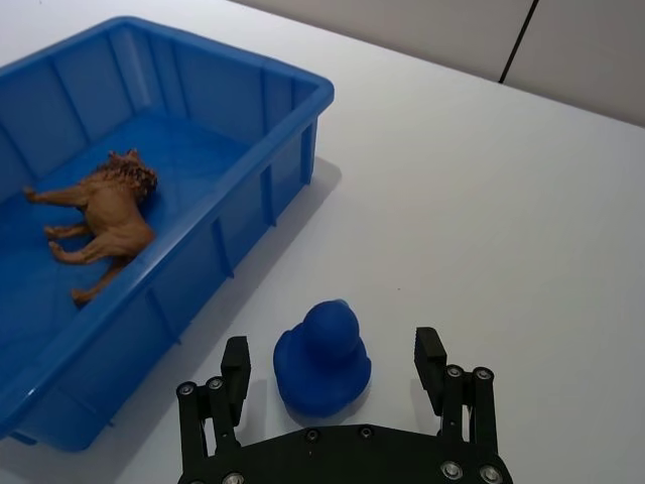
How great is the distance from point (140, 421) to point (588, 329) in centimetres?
25.3

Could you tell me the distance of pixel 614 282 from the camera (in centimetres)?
26.0

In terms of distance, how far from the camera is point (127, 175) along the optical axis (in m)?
0.241

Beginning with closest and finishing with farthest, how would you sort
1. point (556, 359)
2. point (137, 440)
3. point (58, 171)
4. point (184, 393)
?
point (184, 393) < point (137, 440) < point (556, 359) < point (58, 171)

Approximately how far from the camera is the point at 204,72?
0.908 ft

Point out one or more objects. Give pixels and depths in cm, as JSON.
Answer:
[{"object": "lion", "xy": [102, 207], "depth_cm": 22.3}, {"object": "small blue duck toy", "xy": [323, 348], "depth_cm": 16.8}]

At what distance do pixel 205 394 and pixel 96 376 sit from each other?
4.9cm

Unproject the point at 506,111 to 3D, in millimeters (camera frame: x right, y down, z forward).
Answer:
(175, -124, 372)

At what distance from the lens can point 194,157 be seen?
0.297 meters

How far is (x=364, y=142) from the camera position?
33.3 centimetres

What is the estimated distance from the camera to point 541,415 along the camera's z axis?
0.201 metres

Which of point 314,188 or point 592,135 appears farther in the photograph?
point 592,135

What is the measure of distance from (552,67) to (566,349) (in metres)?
0.290

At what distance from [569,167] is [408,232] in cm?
16.5

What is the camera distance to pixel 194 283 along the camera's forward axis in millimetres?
200

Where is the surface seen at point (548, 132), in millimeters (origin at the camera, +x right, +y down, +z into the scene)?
(206, -99, 355)

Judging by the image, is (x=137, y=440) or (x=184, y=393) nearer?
(x=184, y=393)

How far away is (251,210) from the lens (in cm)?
22.4
